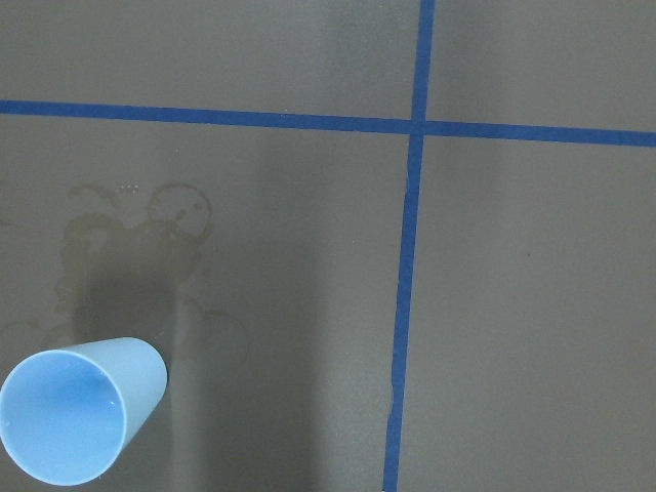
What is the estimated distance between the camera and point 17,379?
28.1 cm

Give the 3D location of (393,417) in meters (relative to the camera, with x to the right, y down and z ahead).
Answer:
(0.046, 0.124, 0.337)

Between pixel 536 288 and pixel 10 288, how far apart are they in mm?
379

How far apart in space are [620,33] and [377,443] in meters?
0.33

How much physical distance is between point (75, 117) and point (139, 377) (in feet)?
0.63

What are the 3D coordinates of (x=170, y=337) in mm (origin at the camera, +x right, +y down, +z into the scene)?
(-114, 68, 342)

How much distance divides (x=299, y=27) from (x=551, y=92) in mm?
179

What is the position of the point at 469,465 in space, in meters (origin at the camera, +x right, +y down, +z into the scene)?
(0.101, 0.158, 0.335)

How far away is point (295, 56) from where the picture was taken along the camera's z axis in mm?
330

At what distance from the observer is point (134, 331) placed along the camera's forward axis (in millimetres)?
343

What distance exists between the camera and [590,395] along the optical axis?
32.9 centimetres

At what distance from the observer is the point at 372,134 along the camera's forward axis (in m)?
0.33

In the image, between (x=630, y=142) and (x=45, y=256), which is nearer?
(x=630, y=142)

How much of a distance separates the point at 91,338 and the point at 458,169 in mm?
290

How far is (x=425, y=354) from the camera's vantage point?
1.095 feet

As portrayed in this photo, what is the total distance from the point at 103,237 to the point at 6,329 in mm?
101

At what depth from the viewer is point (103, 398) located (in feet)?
1.10

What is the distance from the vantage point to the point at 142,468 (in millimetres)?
347

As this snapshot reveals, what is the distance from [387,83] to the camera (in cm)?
32.8
